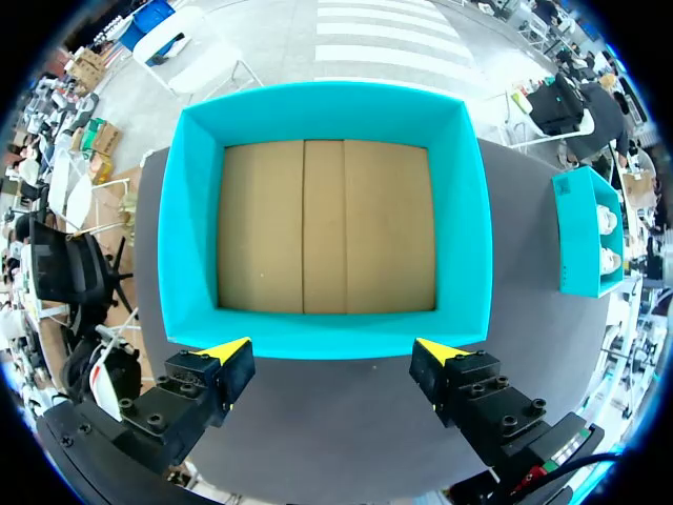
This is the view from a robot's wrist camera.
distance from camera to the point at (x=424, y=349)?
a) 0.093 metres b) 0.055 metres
a
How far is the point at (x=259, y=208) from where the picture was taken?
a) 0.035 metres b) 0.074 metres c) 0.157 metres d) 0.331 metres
d
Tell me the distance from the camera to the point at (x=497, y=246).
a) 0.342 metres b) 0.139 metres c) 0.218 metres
a
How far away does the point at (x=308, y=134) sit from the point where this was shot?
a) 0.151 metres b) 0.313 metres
b
